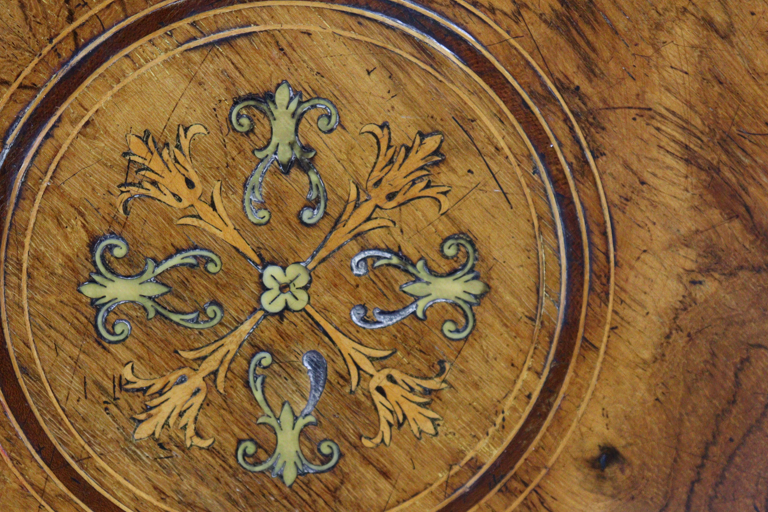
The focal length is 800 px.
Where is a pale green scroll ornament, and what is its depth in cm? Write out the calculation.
Position in the image: (143, 290)
Edges: (78, 286), (223, 309)
Apparent size = sqrt((223 - 78)**2 + (309 - 286)**2) = 147 px
Physical size ~ 3.5 cm
Depth = focal length * physical size / apparent size = 800 * 3.5 / 147 = 19.0 cm
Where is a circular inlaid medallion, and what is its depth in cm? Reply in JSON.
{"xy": [282, 278], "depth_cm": 19.4}
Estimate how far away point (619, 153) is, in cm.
19.2
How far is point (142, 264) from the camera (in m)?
0.193
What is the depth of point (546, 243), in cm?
19.5
